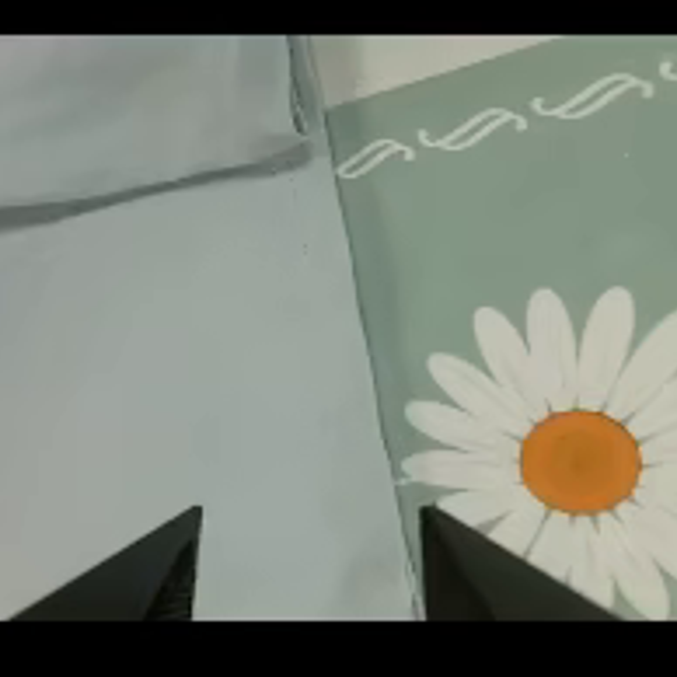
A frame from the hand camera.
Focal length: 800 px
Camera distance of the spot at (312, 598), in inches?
In this image, the depth of the spot at (312, 598) is roughly 12.4 in.
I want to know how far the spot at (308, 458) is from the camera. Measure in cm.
In this image, the depth of the spot at (308, 458) is roughly 30.1 cm.
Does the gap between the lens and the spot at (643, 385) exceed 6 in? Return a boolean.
True
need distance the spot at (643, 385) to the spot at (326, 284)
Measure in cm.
The straight-line distance between the spot at (643, 385) and the spot at (326, 284) is 10.8 cm.
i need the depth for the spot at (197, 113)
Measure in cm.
Along the camera's viewing axis, the spot at (197, 113) is 28.3 cm out.
